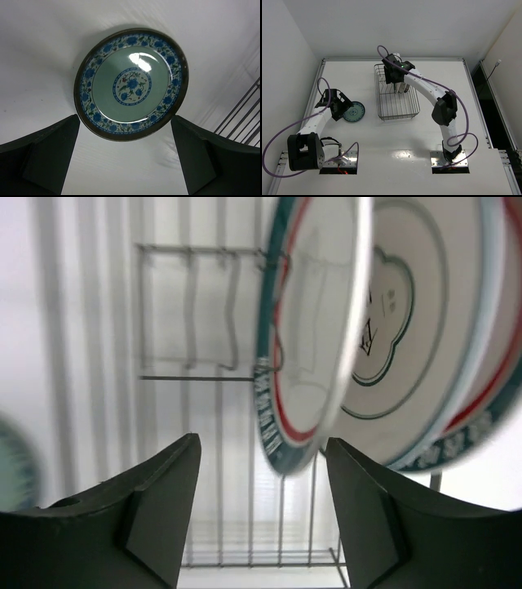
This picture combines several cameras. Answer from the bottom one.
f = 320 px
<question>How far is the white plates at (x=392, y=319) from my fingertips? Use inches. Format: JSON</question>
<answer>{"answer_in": 4.0}</answer>
